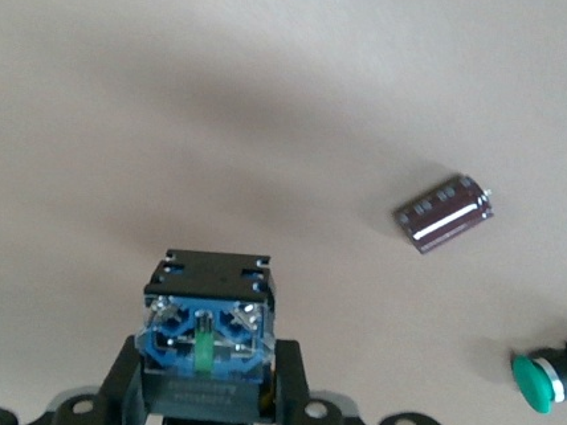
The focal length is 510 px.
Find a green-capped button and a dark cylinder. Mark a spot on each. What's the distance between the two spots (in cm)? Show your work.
Green-capped button: at (545, 384), depth ≈ 33.9 cm
Dark cylinder: at (444, 213), depth ≈ 31.3 cm
Offset across the image ≈ 14.0 cm
Depth offset = 33.9 − 31.3 = 2.6 cm
Total distance = √(offset across the image² + depth offset²) = √(14.0² + 2.6²) = 14.2 cm
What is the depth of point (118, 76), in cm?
32.3
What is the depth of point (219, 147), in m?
0.332
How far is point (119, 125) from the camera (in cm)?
33.1
